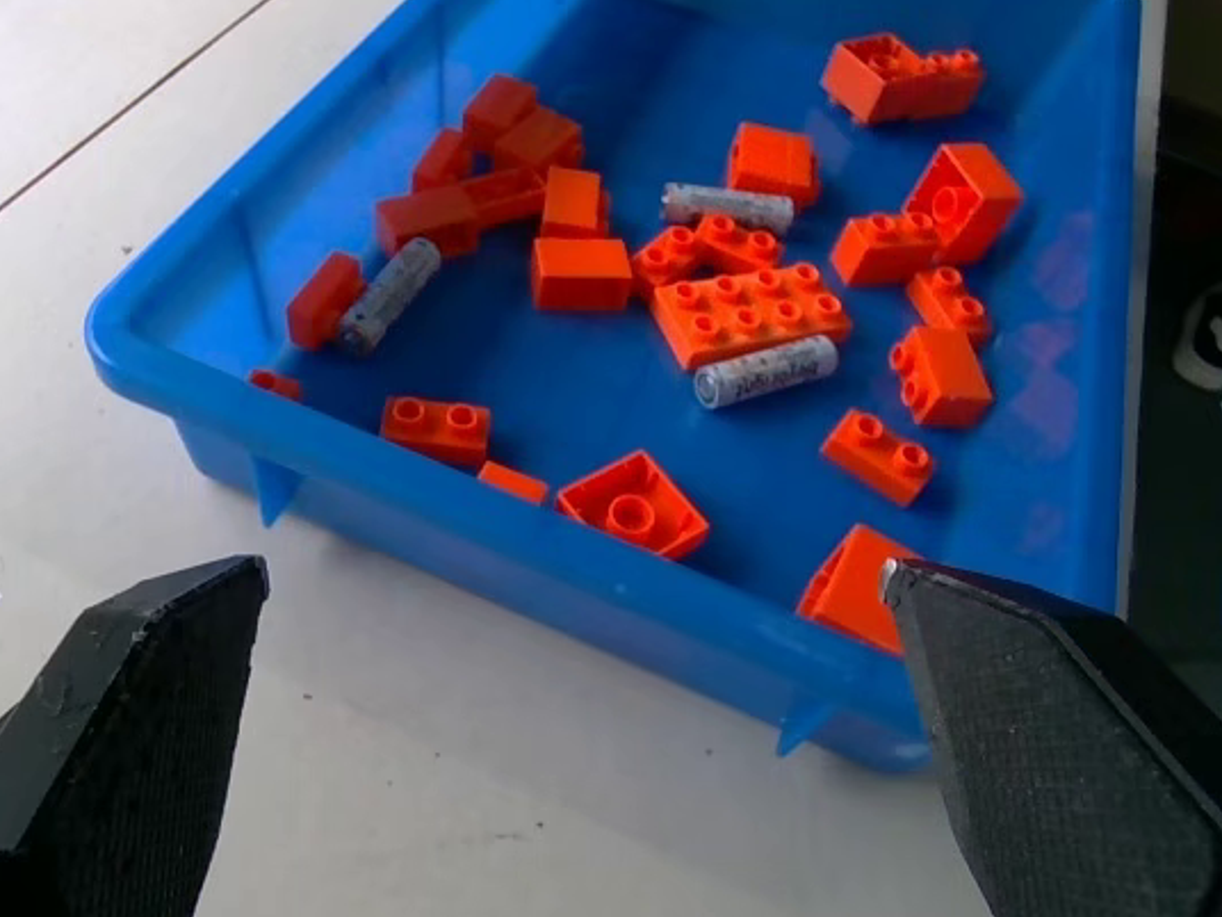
Going to the orange brick at pixel 897,468 after the silver battery at pixel 685,201, would the gripper head left or right? right
If a strip of tape covers one side edge of the picture far enough to hide the orange brick at pixel 897,468 but not the silver battery at pixel 685,201, which edge is it on: right or left? right
